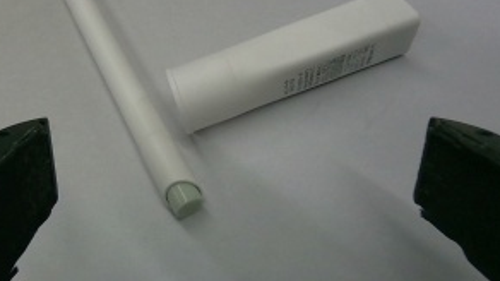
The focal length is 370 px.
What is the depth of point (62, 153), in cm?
14.7
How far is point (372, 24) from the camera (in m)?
0.127
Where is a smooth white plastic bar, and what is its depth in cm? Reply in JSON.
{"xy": [358, 35], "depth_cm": 12.6}
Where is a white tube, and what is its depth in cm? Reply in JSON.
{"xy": [177, 185], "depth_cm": 11.9}
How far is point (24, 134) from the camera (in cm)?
7.7
